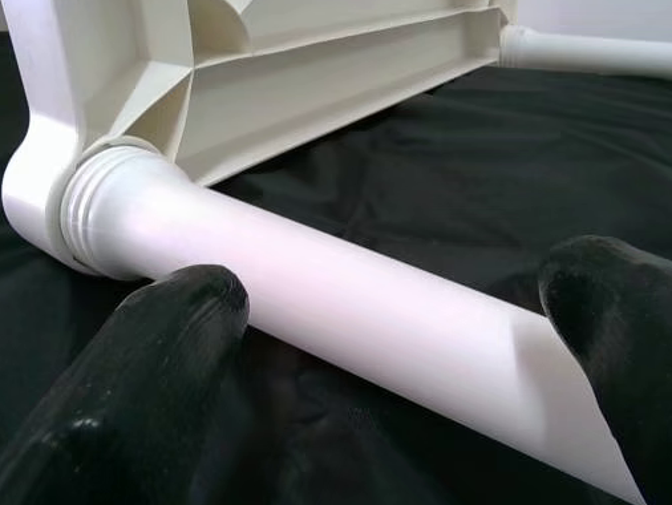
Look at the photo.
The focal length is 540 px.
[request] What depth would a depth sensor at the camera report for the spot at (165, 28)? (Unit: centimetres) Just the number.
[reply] 21.3
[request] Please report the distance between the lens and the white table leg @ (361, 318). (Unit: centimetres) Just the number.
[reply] 13.8
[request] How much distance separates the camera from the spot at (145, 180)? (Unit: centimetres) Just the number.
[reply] 18.4
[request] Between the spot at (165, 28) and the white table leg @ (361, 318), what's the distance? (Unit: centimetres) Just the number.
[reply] 15.1
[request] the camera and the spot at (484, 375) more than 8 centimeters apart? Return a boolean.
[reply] true
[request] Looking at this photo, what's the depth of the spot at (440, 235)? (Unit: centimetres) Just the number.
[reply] 25.0
